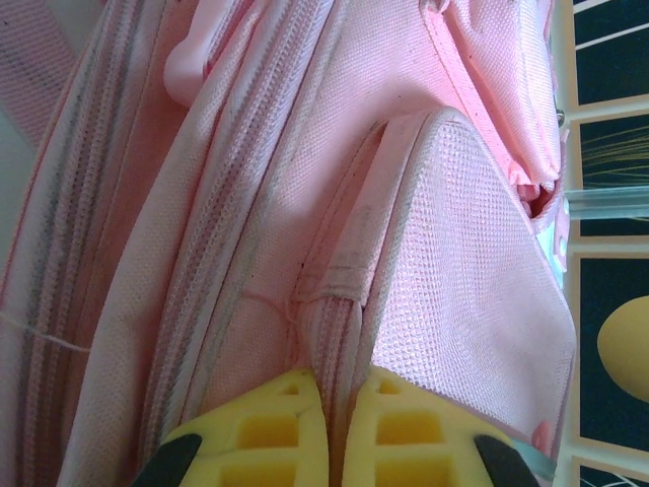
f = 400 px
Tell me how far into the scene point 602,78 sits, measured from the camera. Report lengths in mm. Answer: Around 494 millimeters.
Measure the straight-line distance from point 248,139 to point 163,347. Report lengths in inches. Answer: Around 1.9 inches.
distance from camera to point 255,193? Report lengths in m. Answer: Around 0.089 meters.
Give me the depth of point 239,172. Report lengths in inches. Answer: Around 3.4 inches.
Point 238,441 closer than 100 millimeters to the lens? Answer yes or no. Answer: Yes.
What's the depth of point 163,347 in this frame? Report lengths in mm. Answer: Around 83 millimeters.
